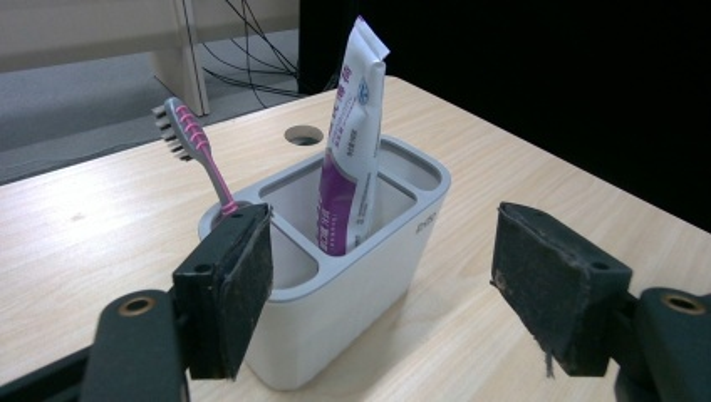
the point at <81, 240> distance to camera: 12 inches
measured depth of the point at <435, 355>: 10 inches
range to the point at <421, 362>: 10 inches
